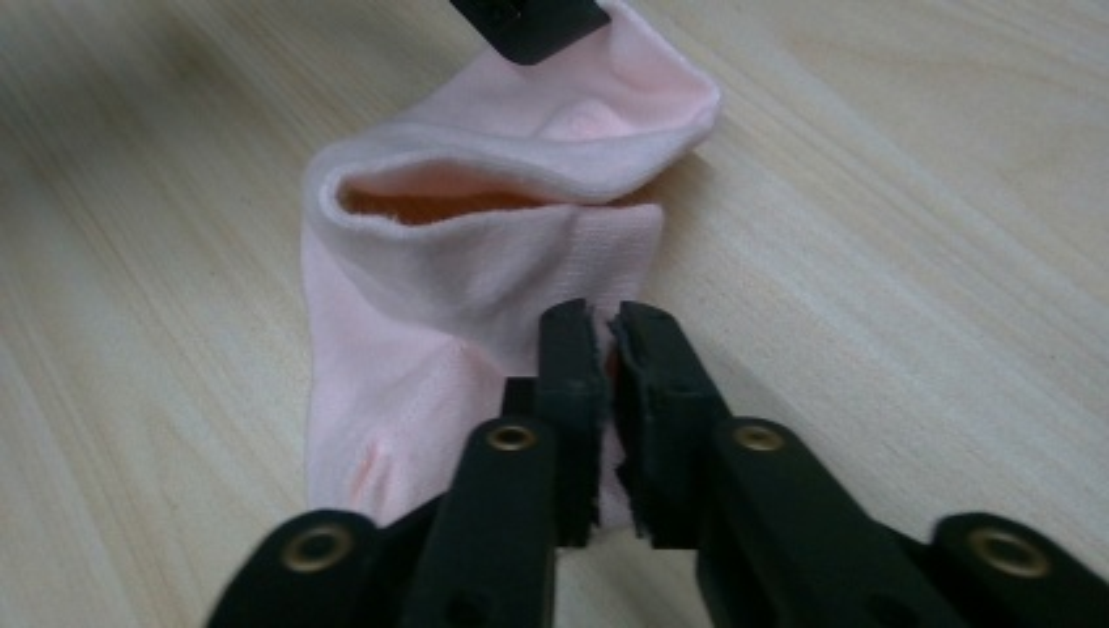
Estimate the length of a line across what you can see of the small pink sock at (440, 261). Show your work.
Real size ~ 10.2 cm
Endpoints: (311, 395), (659, 37)
Size in the image = sqrt((659 - 311)**2 + (395 - 37)**2) = 499 px
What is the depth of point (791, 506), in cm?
5.8
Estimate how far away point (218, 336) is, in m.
0.14
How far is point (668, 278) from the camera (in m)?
0.12
